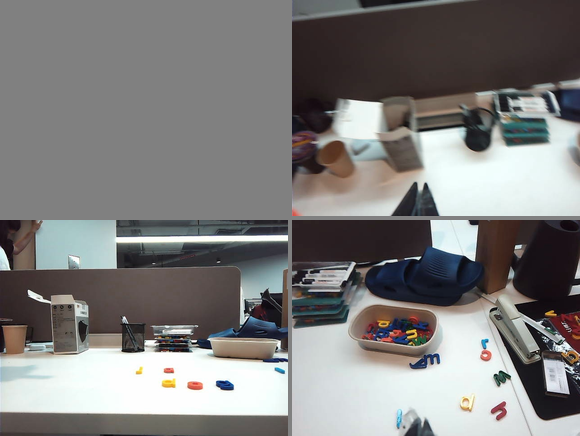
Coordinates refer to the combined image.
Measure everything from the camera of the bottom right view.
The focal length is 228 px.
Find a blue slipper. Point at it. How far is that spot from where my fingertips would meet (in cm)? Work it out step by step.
Where the fingertips would meet: at (421, 424), depth ≈ 9.6 cm
Blue slipper: at (424, 275), depth ≈ 54.3 cm
Ahead = object depth - fingertip depth = 54.3 - 9.6 = 44.7 cm
Right of the fingertips ≈ -3.4 cm
Down from the fingertips ≈ -17.9 cm
Straight-line distance = sqrt(ahead^2 + right^2 + down^2) = sqrt(44.7^2 + (-3.4)^2 + (-17.9)^2) = 48.3 cm
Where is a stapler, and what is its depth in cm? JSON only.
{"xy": [516, 329], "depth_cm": 46.6}
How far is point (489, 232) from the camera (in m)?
0.503
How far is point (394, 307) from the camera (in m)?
0.531
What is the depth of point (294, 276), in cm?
58.4
